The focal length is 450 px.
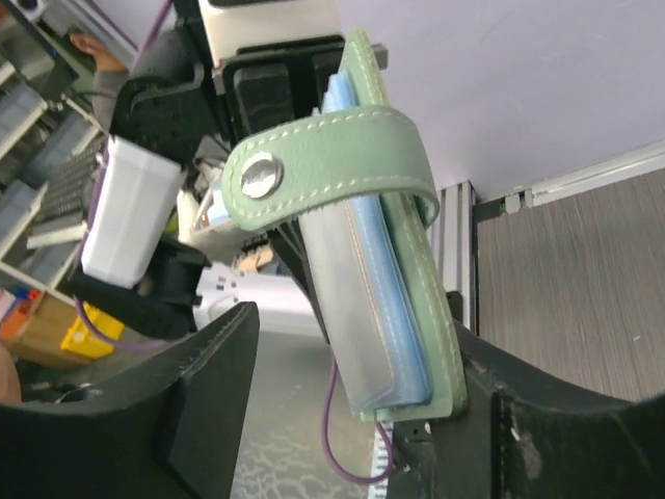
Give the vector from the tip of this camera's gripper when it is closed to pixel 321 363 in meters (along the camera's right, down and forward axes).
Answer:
(-0.017, 0.157, 0.550)

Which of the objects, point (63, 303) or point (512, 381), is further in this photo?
point (63, 303)

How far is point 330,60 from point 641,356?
1.424 feet

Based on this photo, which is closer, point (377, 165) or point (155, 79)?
point (377, 165)

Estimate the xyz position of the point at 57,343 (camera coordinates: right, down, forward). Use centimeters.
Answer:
(-196.4, 67.3, 323.0)

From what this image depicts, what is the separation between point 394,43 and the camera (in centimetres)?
57.5

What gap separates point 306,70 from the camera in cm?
19.1

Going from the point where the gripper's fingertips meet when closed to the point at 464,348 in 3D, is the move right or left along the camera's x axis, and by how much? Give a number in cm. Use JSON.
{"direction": "right", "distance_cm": 2.9}

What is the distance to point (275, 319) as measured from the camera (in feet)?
1.57

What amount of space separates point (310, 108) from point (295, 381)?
582 millimetres

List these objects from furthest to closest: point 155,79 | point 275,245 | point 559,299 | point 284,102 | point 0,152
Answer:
point 0,152 > point 559,299 > point 155,79 > point 275,245 > point 284,102

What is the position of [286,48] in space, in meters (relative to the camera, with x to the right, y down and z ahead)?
(-0.020, -0.087, 0.196)

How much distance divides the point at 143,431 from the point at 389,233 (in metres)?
0.07

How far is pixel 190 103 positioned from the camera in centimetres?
27.4

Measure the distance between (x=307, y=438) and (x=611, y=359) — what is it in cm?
40.0

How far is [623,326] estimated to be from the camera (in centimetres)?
45.8

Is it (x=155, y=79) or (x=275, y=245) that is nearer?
(x=275, y=245)

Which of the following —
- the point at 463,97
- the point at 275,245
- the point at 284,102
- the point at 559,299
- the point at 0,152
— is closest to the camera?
the point at 284,102

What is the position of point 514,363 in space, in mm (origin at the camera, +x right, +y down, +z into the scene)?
(37, 23, 90)

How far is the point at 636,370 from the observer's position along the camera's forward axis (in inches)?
16.88

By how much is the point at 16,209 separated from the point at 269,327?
3610 mm

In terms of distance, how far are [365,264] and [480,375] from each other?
3.6 centimetres

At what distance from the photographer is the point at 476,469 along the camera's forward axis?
0.08 metres

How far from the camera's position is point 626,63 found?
0.54 meters

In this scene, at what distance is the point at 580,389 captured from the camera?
0.253 feet

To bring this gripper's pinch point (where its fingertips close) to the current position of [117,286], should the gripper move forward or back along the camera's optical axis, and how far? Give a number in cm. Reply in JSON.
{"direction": "forward", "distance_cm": 28.2}

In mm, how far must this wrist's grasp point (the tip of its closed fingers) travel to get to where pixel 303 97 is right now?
98
